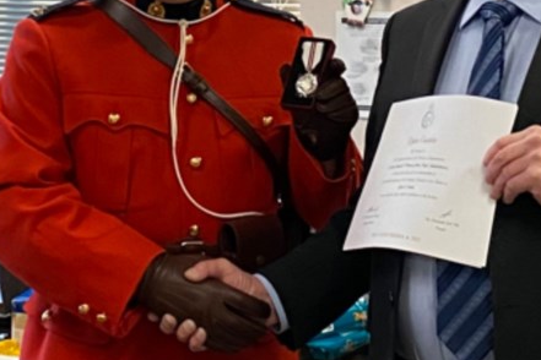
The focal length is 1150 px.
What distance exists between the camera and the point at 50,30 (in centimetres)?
181

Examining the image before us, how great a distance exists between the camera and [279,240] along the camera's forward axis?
1811mm

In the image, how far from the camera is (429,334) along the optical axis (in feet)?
5.22

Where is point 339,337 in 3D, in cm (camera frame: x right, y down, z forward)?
(15, 34, 248)

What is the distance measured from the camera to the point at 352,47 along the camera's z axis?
3.78 meters

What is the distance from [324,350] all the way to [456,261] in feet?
3.29

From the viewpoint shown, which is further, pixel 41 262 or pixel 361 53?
pixel 361 53

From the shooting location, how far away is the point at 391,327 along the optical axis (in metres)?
1.63

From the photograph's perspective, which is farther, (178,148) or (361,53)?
(361,53)

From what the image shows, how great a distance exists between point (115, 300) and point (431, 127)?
50 cm

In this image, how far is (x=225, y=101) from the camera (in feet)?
5.95

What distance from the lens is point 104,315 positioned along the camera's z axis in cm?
166

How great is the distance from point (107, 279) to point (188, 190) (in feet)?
0.69

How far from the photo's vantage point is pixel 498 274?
1494 mm

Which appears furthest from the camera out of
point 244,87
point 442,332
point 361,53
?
point 361,53

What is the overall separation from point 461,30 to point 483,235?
14.9 inches

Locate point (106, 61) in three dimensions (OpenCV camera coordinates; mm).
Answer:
(-255, -185, 1807)

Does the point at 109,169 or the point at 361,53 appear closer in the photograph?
the point at 109,169

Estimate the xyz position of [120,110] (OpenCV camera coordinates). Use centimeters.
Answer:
(-23, -11, 178)

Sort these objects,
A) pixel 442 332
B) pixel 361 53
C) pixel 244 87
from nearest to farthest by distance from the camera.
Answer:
pixel 442 332
pixel 244 87
pixel 361 53

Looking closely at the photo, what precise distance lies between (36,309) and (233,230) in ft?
1.11

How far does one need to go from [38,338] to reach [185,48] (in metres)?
0.50

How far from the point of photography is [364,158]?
1793mm
